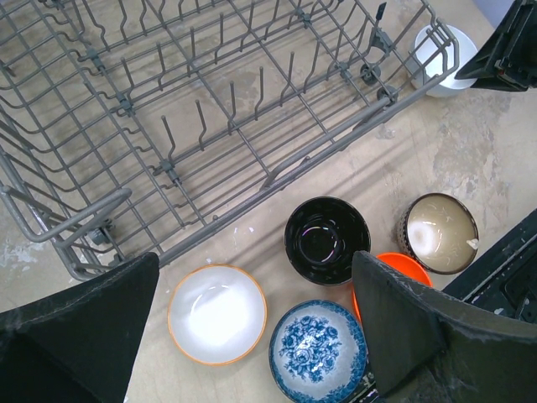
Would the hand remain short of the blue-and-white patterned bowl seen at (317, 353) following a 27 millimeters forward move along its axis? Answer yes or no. yes
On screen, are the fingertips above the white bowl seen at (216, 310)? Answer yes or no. Yes.
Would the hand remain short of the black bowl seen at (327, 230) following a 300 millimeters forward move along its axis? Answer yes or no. no
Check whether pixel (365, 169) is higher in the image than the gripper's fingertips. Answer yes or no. Yes.
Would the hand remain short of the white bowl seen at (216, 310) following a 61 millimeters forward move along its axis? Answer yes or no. yes
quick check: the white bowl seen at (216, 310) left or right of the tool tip It's left for the white bowl seen at (216, 310).
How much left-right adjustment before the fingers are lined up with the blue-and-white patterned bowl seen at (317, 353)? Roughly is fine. 67 millimeters right or so.
